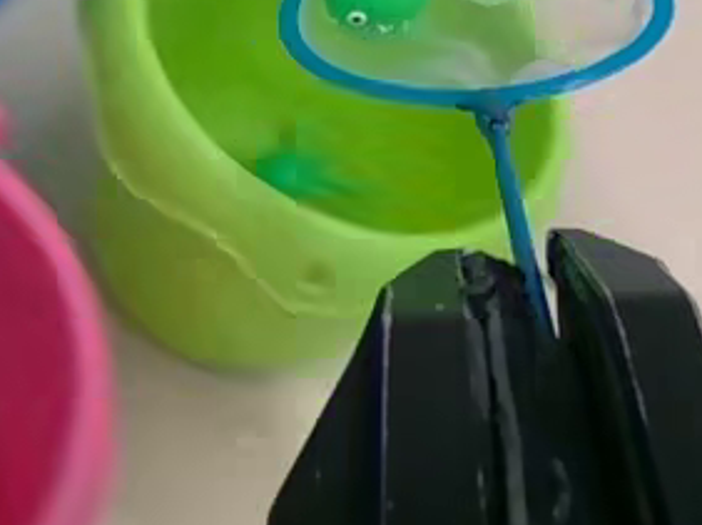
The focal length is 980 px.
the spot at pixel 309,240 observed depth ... 0.20 metres
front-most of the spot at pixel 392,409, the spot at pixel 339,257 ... the spot at pixel 392,409
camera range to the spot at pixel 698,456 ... 0.06 metres
